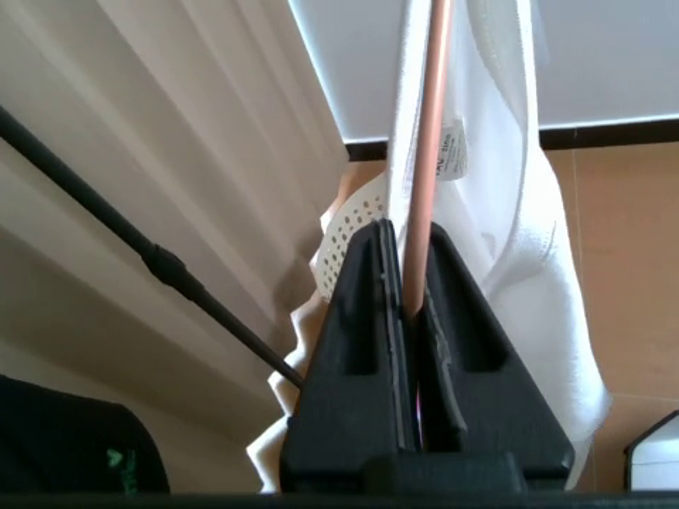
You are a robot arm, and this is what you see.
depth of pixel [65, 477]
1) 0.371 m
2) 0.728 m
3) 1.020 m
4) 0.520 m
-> 4
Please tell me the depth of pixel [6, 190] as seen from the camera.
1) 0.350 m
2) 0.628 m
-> 2
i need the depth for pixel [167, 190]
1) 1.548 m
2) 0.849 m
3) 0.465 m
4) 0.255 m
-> 2
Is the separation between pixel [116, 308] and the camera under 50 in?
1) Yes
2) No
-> 1
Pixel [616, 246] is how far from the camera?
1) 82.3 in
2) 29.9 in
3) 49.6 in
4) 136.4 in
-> 3
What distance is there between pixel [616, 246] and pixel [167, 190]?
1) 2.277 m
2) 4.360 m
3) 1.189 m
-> 3
